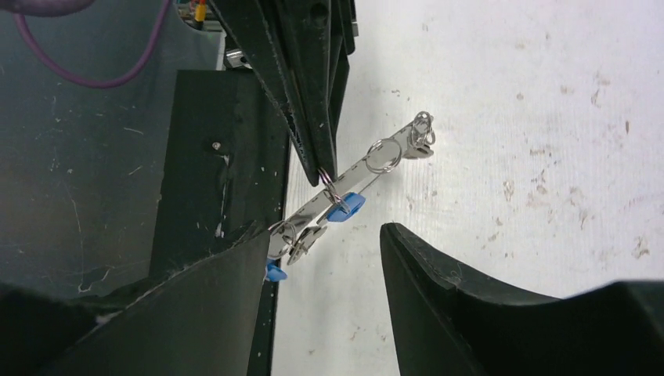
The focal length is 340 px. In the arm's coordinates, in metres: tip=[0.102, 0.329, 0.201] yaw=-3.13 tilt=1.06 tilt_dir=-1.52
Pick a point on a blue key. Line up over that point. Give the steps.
Blue key: pixel (353, 199)
Where the gripper would land: (340, 242)
Gap right in the picture ≈ 0.014 m
Gap up in the picture ≈ 0.019 m
Picture right, in the arm's axes = (cos(yaw), sin(yaw)) = (cos(-3.13), sin(-3.13)) = (-1.000, -0.012)
Picture up, in the arm's axes = (-sin(yaw), cos(yaw)) = (0.012, -1.000)
Move = gap right × picture right + gap up × picture up = 0.014 × (-1.000, -0.012) + 0.019 × (0.012, -1.000) = (-0.014, -0.019) m
Target = tip + move = (0.102, 0.329) + (-0.014, -0.019) = (0.088, 0.310) m
Distance to move = √((-0.014)² + (-0.019)²) = 0.024 m
Lined up before moving (within 0.02 m)? 0.024 ≥ 0.02, so no
